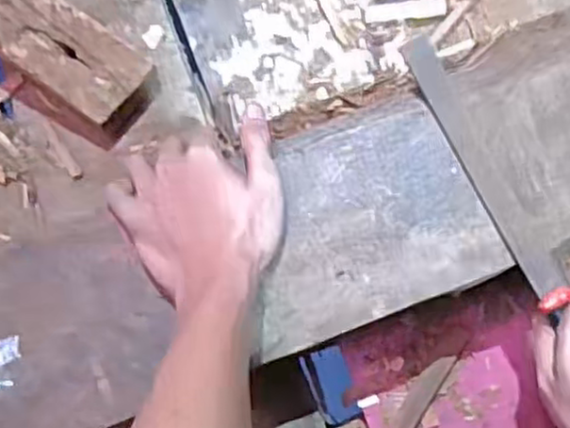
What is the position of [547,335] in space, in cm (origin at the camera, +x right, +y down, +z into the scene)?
(16.9, 7.8, 44.0)

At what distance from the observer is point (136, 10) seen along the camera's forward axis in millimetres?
634

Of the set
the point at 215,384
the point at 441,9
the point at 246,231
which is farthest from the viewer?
the point at 441,9

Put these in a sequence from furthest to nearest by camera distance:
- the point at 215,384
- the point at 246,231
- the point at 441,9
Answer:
1. the point at 441,9
2. the point at 246,231
3. the point at 215,384

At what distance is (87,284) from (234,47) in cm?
24.0

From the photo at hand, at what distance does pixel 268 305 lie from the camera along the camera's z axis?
47.7cm

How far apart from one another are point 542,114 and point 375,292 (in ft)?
0.558

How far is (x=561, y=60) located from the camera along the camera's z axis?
0.502 m

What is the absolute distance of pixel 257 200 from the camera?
460mm

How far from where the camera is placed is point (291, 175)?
0.493 meters

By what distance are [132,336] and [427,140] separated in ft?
0.790

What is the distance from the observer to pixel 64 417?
1.563ft

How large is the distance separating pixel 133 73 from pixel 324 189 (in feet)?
0.665

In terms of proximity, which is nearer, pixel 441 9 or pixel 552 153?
pixel 552 153

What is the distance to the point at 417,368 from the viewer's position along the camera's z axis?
0.546 metres

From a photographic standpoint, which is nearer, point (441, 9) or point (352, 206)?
point (352, 206)

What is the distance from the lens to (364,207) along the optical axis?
1.588 feet

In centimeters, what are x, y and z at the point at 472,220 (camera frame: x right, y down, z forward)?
(12.7, 0.5, 47.6)

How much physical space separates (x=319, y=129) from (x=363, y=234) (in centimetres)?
8.1

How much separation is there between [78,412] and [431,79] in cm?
32.9

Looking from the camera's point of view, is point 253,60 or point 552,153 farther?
point 253,60

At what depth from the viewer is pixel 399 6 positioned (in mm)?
608

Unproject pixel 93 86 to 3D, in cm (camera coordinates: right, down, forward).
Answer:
(-14.8, -9.8, 58.4)
